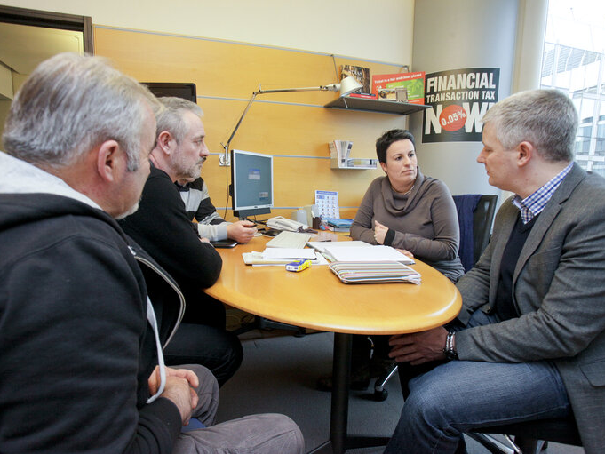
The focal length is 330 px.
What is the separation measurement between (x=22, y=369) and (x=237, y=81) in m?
2.62

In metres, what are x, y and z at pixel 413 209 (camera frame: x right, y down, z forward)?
(0.62, -0.10, 1.88)

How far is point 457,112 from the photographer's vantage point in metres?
2.80

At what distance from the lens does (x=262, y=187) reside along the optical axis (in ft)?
7.85

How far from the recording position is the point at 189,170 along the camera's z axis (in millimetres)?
1363

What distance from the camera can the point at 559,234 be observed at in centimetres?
92

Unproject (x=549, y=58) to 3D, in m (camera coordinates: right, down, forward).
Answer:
(1.92, -1.32, 2.65)

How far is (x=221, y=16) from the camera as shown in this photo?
2.53 meters

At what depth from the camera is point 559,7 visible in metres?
2.57

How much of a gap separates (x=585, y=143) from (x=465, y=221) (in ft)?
3.87

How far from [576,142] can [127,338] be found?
4.12 ft

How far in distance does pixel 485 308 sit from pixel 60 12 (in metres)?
3.06

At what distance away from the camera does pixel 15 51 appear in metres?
4.38

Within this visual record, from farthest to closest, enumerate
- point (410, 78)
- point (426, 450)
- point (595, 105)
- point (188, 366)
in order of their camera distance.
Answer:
point (410, 78)
point (595, 105)
point (188, 366)
point (426, 450)

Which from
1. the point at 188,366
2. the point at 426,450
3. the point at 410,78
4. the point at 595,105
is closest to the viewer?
the point at 426,450

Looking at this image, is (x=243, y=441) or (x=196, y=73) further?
(x=196, y=73)

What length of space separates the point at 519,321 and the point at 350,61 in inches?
104

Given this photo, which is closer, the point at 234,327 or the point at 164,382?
the point at 164,382

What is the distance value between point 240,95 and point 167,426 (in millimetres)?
2507

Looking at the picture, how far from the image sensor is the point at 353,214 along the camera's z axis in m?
3.11

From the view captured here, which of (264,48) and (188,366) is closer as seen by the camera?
(188,366)

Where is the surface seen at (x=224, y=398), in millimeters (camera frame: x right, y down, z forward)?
(-415, 904, 1724)

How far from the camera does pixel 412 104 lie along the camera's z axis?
9.37 feet
